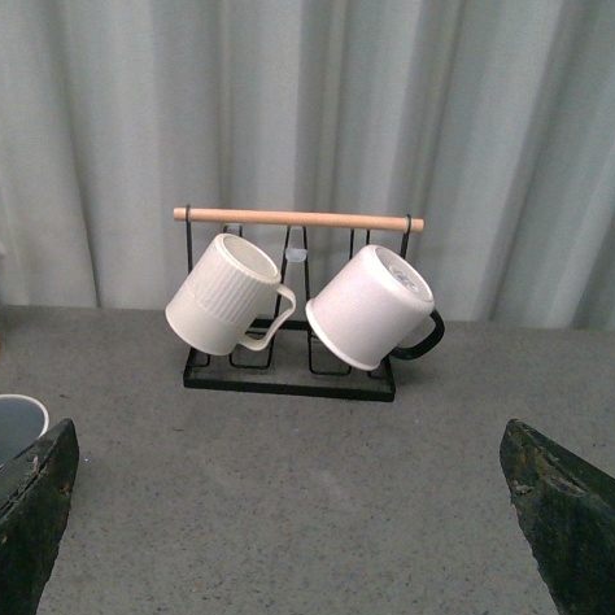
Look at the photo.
What is the lateral distance, with direction, from the gripper tips to the cup at 231,284?
=> Left by 14 millimetres.
I need the approach-axis distance from the fingertips to the cup at 231,284.
A. 347 millimetres B. 1198 millimetres C. 645 millimetres D. 2226 millimetres
=> A
